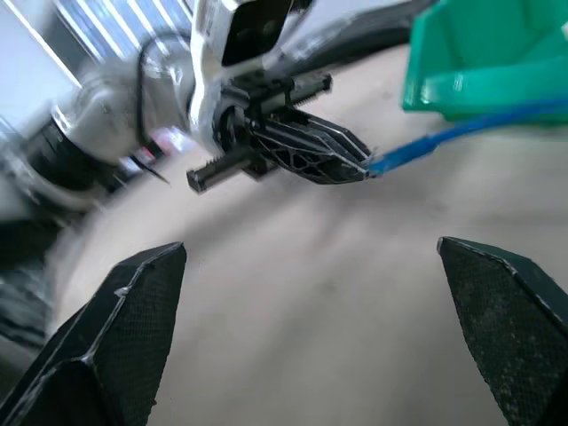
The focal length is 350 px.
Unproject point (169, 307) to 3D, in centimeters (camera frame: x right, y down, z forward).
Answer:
(-2.7, 2.3, 8.6)

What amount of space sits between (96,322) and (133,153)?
0.257 m

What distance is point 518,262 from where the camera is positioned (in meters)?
0.074

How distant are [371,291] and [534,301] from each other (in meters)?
0.108

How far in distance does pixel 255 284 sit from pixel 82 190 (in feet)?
0.581

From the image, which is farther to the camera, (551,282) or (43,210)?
(43,210)

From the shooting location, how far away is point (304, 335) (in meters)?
0.171

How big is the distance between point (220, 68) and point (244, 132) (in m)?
0.039

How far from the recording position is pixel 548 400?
0.060 meters

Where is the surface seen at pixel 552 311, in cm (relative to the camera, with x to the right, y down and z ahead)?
(4.8, 1.7, 6.0)

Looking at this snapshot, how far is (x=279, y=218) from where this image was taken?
0.270 metres

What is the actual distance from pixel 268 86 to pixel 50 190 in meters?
0.202

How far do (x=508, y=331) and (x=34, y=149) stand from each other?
1.039 ft

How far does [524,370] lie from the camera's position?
66 mm

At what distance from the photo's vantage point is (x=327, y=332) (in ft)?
0.542

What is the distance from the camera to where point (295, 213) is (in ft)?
0.862

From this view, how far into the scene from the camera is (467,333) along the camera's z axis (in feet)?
0.284

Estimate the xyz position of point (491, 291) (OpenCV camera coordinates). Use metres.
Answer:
(0.047, 0.017, 0.076)

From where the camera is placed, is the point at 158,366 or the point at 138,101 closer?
the point at 158,366

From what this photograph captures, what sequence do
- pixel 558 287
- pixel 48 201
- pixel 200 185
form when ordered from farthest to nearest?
pixel 48 201, pixel 200 185, pixel 558 287

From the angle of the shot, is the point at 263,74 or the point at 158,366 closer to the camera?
the point at 158,366

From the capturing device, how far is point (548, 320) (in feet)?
0.198

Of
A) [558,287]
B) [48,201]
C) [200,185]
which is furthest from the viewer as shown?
[48,201]
